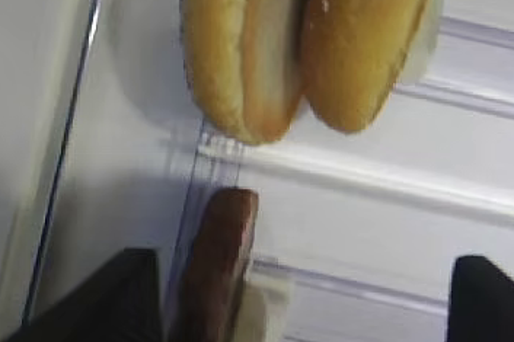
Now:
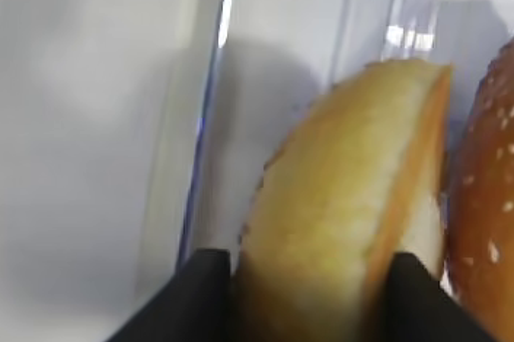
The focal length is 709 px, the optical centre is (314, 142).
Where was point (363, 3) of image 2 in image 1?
out of view
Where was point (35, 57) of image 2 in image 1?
out of view
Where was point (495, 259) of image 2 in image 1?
[326, 9]
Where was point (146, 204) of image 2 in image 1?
[54, 52]
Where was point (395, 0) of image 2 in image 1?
out of view
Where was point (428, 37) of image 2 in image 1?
out of view
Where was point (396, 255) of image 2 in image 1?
on the gripper
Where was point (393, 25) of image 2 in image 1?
out of view
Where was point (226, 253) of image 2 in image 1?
on the gripper
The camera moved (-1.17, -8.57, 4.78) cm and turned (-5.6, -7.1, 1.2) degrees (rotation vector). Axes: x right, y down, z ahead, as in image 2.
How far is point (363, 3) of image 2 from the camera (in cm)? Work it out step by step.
Same point in image 1: out of view, so can't triangulate
Depth by eye ≈ 23.7 cm
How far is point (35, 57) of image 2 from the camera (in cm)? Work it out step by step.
Same point in image 1: out of view, so can't triangulate
Depth by eye ≈ 24.8 cm
